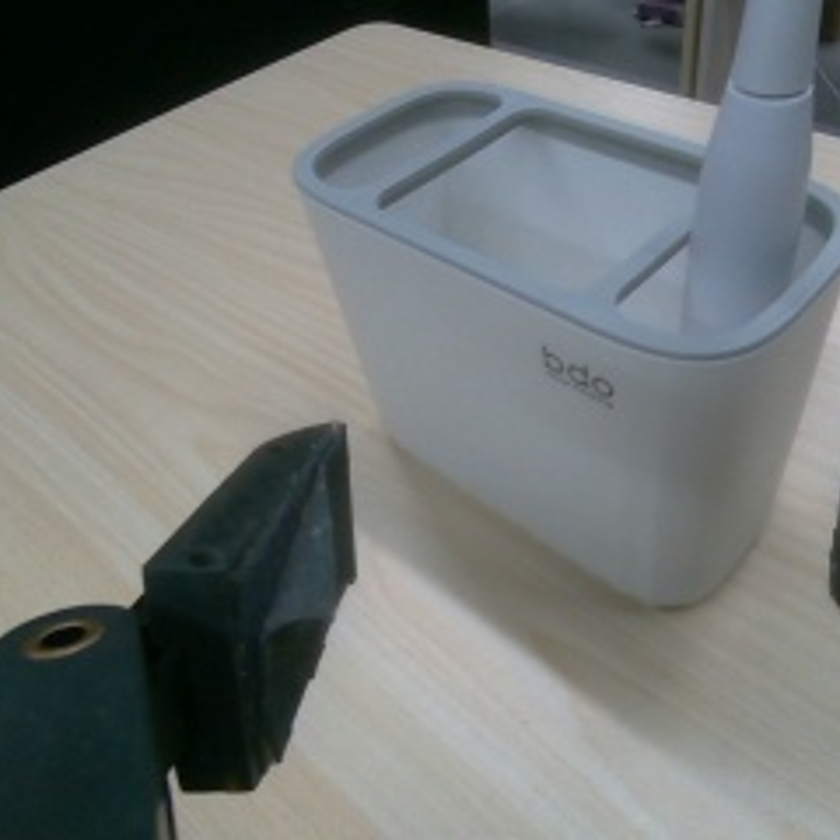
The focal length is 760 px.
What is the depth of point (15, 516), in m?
0.279
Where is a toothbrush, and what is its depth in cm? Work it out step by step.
Pixel: (754, 169)
Opposite edges: (706, 158), (806, 175)
Size in the image = sqrt((806 - 706)^2 + (175 - 158)^2) = 101 px
Real size: about 2.0 cm
Depth = focal length * real size / size in the image = 760 * 2.0 / 101 = 15.0 cm
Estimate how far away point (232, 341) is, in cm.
33.5
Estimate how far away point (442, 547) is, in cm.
25.7
